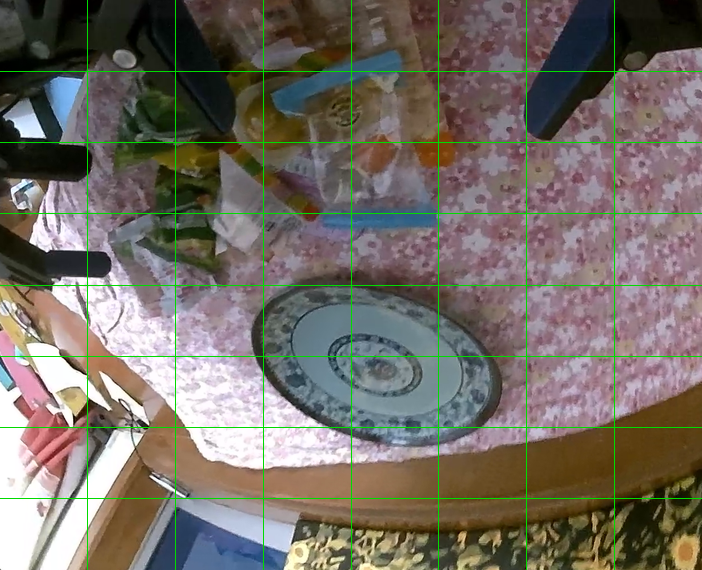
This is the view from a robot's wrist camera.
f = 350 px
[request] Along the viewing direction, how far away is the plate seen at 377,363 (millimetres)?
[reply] Around 242mm.
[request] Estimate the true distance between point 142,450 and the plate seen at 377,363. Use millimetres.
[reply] Around 799mm.
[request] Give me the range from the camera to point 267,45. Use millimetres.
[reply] Around 103mm.
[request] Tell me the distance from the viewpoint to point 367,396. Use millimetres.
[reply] Around 271mm.
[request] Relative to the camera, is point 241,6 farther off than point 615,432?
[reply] No.
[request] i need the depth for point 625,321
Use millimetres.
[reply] Around 159mm.
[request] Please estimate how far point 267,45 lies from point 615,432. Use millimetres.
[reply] Around 299mm.
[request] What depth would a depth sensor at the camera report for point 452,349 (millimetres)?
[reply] Around 209mm.
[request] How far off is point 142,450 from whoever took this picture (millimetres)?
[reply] Around 692mm.
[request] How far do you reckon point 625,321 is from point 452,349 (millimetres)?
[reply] Around 110mm.
